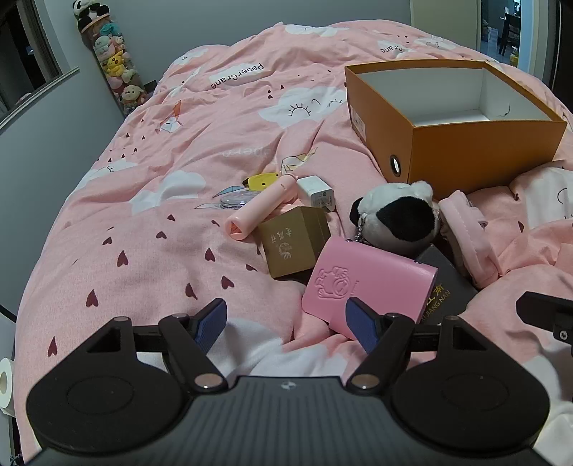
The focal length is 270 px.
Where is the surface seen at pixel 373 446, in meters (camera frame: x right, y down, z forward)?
(0.017, 0.041, 0.039)

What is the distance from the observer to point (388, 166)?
326 mm

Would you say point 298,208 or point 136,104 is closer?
point 298,208

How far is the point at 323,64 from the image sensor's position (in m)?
0.710

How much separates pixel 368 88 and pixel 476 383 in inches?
13.80

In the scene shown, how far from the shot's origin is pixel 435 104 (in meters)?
0.411

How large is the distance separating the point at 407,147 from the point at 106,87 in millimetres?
2460

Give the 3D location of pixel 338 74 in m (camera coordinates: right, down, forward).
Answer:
(0.143, -0.471, 0.651)

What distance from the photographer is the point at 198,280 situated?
19.7 centimetres

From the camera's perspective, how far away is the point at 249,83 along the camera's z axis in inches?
26.67

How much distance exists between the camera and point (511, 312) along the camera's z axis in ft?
0.446

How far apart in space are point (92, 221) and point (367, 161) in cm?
39.3

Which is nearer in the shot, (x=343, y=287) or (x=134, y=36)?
(x=343, y=287)

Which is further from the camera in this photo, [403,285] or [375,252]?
[375,252]

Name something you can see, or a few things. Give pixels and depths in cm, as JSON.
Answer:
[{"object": "bed", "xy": [143, 251], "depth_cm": 18.9}]

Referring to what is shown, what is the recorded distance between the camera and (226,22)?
1.550 meters

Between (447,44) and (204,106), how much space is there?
102.0 centimetres

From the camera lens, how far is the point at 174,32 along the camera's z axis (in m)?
1.529
